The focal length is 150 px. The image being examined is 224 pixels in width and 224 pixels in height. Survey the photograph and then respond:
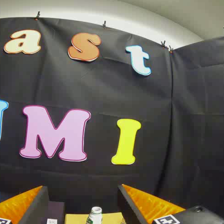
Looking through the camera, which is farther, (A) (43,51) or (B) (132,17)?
(B) (132,17)

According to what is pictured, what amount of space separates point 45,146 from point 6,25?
1.028m

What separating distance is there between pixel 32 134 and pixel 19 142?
89 millimetres

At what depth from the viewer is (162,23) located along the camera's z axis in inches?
50.43

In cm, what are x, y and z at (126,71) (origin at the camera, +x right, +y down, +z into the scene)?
(10.0, -30.1, 94.3)

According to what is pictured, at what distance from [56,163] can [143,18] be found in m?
1.601

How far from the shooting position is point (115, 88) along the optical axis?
0.890 m

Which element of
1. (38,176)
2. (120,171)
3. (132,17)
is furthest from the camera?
(132,17)

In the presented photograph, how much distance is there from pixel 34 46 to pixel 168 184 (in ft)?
4.466

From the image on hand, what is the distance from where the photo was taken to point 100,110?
83.0 cm

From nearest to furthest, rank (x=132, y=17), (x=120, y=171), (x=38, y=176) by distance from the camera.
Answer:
(x=38, y=176), (x=120, y=171), (x=132, y=17)

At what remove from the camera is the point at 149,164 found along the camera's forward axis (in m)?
0.889

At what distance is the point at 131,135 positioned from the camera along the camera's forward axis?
0.873m

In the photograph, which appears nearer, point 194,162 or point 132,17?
point 194,162

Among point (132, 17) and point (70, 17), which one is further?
point (132, 17)

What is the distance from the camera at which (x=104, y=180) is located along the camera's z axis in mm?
765

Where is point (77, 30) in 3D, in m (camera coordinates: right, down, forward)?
(-0.204, -0.659, 0.872)

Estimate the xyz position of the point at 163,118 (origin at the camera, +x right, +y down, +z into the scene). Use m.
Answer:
(0.357, 0.045, 0.985)

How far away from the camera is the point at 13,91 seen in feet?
2.200

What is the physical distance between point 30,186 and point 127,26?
1.507 metres

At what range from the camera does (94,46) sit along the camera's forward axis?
35.15 inches

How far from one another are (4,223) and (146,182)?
0.981 m

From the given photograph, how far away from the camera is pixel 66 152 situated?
72.1 cm
